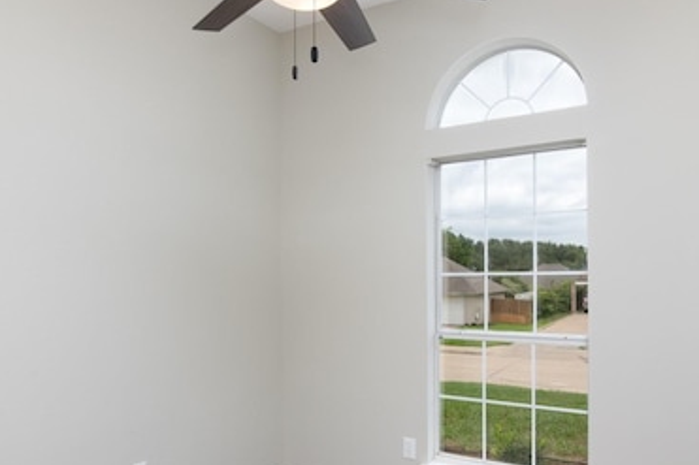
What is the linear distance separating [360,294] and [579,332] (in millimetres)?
1216

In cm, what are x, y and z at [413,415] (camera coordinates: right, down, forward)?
(36, 104, 287)

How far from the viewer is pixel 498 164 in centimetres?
286

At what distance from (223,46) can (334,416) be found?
2293 mm

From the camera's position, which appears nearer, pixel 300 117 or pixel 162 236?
pixel 162 236

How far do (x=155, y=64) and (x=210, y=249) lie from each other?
977mm

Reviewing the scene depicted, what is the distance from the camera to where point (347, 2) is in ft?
5.87

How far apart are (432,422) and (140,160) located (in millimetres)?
2082

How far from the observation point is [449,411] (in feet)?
9.51

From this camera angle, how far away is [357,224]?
3.14m

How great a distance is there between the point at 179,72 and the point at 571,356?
249cm

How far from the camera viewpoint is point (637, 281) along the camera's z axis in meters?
2.34

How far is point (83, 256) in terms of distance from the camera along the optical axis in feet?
7.58

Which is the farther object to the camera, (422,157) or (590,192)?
(422,157)

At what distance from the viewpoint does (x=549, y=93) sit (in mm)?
2717

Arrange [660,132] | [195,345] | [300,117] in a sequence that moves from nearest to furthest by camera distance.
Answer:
[660,132] < [195,345] < [300,117]

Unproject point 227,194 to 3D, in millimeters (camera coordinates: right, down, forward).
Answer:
(-712, -209, 3070)

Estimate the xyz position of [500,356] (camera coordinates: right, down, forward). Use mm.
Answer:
(819, 681, 2765)

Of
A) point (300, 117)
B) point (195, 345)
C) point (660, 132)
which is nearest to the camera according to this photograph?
point (660, 132)

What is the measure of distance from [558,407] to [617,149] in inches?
50.7

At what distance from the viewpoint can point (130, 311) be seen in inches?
97.8

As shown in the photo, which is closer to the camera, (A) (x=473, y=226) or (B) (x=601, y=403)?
(B) (x=601, y=403)

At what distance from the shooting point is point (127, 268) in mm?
2485
